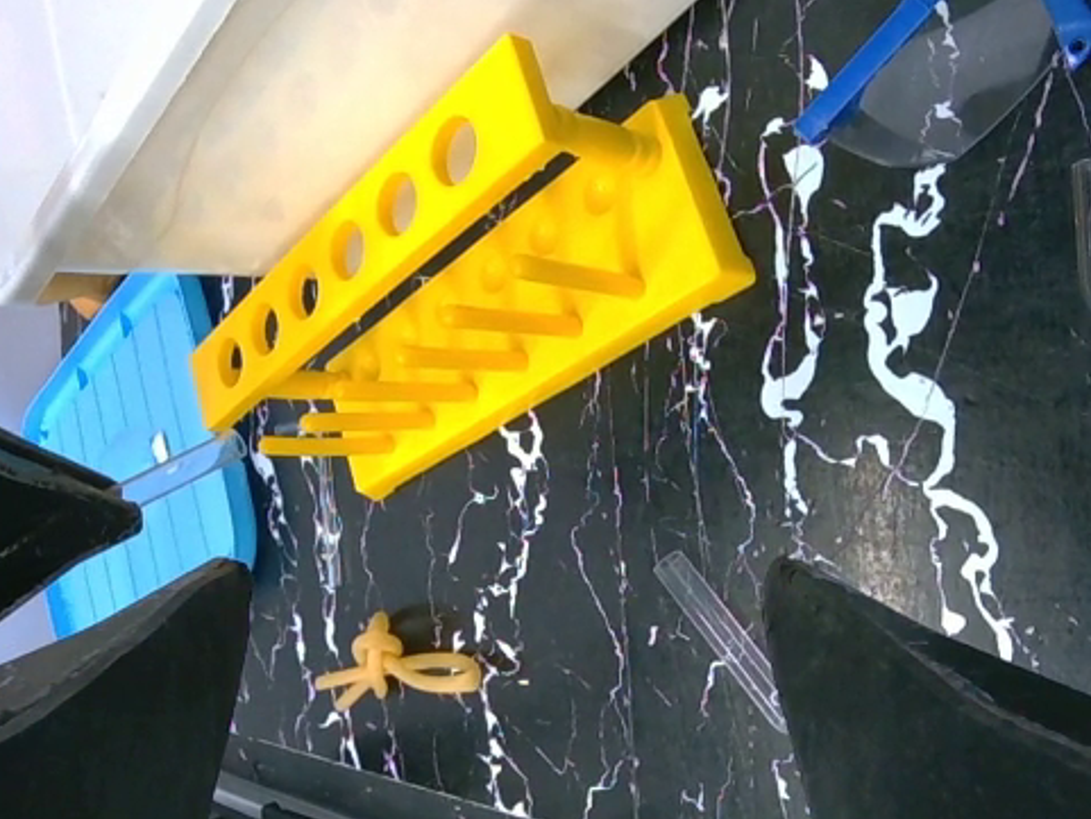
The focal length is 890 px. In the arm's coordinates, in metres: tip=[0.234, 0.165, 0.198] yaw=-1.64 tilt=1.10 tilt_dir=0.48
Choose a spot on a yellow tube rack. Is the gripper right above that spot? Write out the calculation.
Yellow tube rack: pixel (624, 246)
Going straight down, the gripper lands at: (929, 530)
Gap right in the image ≈ -0.102 m
Gap up in the image ≈ 0.103 m
Image right, in the arm's axes = (cos(yaw), sin(yaw)) = (cos(-1.64), sin(-1.64)) = (-0.069, -0.998)
Image up, in the arm's axes = (-sin(yaw), cos(yaw)) = (0.998, -0.069)
Move = gap right × image right + gap up × image up = -0.102 × (-0.069, -0.998) + 0.103 × (0.998, -0.069) = (0.110, 0.095) m
Goal = tip + move = (0.234, 0.165) + (0.110, 0.095) = (0.344, 0.260) m
Length of the move = √(0.110² + 0.095²) = 0.145 m
Lined up (within 0.02 m)? 0.145 ≥ 0.02, so no
